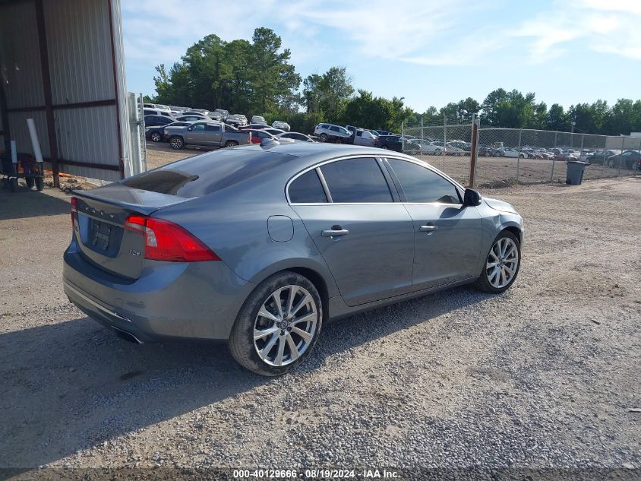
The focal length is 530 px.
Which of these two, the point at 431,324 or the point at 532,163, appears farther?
the point at 532,163

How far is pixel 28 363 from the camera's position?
12.9 ft

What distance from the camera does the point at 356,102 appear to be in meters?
59.3

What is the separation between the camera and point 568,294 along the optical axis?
19.7ft

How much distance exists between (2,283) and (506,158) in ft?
77.0

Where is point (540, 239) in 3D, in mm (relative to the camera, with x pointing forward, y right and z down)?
(9128, 3817, -14)

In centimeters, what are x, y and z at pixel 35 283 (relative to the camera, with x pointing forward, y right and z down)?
(596, -324, 48)

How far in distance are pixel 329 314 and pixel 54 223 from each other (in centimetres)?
743

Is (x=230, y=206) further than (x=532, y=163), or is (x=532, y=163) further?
(x=532, y=163)

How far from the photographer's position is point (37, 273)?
633 cm

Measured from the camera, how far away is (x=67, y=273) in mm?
4034

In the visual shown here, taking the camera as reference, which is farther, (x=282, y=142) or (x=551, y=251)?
(x=551, y=251)

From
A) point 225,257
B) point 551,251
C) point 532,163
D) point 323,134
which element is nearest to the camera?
point 225,257

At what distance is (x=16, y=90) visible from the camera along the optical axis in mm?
15931

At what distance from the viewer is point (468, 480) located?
9.08ft

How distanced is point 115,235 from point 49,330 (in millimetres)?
1596

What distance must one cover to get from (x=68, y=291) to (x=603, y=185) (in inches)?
826

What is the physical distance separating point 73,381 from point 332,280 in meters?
1.98

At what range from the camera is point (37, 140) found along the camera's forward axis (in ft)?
44.6

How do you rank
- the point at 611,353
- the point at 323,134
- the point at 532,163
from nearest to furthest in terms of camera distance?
the point at 611,353, the point at 532,163, the point at 323,134

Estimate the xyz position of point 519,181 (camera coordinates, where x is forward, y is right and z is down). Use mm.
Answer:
(18630, 7037, -2073)

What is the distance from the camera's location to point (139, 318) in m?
3.34

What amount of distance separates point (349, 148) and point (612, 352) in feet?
9.28
